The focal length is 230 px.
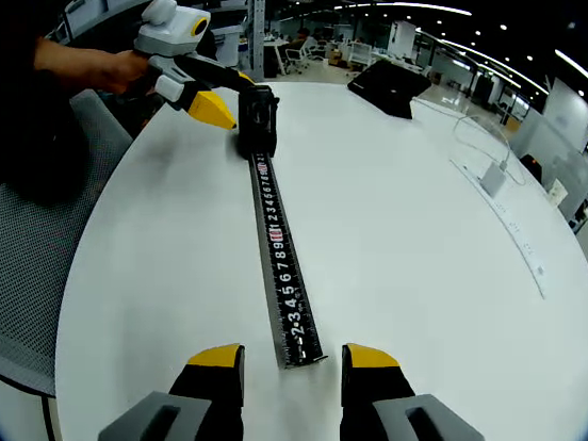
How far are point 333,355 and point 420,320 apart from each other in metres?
0.08

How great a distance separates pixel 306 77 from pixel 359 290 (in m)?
4.06

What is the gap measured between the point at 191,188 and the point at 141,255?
96 millimetres

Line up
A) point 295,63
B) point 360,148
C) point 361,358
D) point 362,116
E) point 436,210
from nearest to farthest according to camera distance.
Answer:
point 361,358 → point 436,210 → point 360,148 → point 362,116 → point 295,63

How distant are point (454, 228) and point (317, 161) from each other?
0.625ft

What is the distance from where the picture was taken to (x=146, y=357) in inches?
4.50

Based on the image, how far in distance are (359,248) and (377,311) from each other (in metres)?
0.06

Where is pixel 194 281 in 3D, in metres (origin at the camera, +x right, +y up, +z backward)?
(-0.079, -0.047, -0.161)

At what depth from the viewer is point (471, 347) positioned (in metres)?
0.13

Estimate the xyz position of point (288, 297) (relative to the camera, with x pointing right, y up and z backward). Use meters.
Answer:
(-0.004, -0.052, -0.146)

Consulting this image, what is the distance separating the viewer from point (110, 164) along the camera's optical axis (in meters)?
0.29

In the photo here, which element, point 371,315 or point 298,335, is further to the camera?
point 371,315

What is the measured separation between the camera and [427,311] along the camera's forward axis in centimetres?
15.4

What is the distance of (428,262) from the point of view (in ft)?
0.61

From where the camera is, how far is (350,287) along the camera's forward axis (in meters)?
0.17

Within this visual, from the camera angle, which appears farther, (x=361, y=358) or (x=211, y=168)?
(x=211, y=168)

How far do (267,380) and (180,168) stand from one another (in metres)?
0.26

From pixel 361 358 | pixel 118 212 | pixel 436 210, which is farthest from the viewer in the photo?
pixel 436 210

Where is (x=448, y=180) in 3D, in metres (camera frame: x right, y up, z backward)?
(0.242, 0.067, -0.291)

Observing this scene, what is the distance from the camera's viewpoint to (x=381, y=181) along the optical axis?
0.26 metres

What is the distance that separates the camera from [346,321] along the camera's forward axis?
0.488 feet

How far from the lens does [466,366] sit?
118mm

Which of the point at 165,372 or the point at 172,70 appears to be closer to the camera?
the point at 165,372
